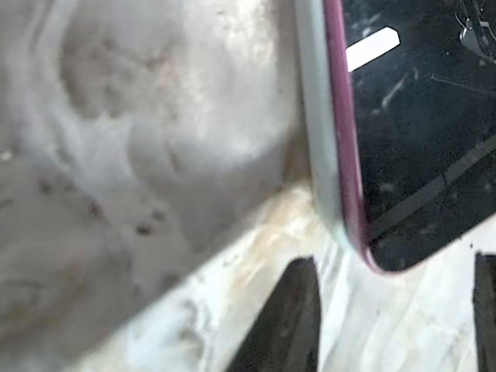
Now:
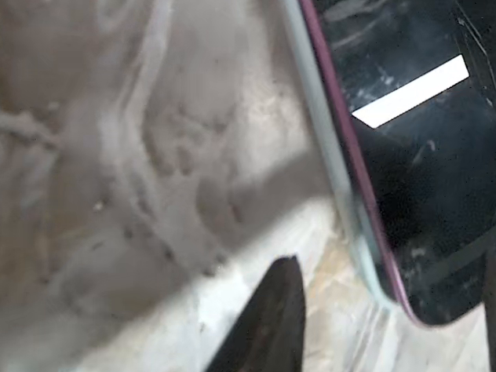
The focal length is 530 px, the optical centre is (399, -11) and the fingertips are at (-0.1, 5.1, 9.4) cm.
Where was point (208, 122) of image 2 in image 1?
[141, 58]
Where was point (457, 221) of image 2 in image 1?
[422, 161]
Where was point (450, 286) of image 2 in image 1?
[408, 229]
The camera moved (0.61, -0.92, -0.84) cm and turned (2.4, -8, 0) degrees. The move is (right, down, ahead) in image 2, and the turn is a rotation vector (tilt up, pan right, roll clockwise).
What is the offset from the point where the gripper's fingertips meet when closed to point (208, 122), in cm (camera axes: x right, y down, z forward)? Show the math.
Match in image 1: (141, 58)
Lens distortion: small, but non-square pixels can throw off triangulation
Estimated depth ≈ 10.0 cm
Right of the camera ≈ -3.6 cm
Down from the camera ≈ 2.3 cm
Offset = (right, down, depth) - fingertips = (-3.6, 2.3, 10.0) - (-0.1, 5.1, 9.4) = (-3.5, -2.8, 0.6) cm
Between the fingers? no
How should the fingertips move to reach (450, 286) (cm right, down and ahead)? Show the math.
Match in image 1: (408, 229)
Lens distortion: small
With the camera's turn undone = (408, 229) rotated by (-2.4, 8, 0) degrees = (484, 260)
Shift in x = 484 - 450 = 34 px
Pixels from centre = 484 - 399 = 85 px
Depth = (focal length * move right - pixels from centre * move ahead) / shift = (530 * 0.61 - 85 * (-0.84)) / 34 = (323.3 - (-71.4)) / 34 = 394.7 / 34 = 11.6 cm
Right of the camera ≈ 1.1 cm
Down from the camera ≈ 6.0 cm
Offset = (right, down, depth) - fingertips = (1.1, 6.0, 11.6) - (-0.1, 5.1, 9.4) = (1.2, 0.9, 2.2) cm
Between the fingers? no
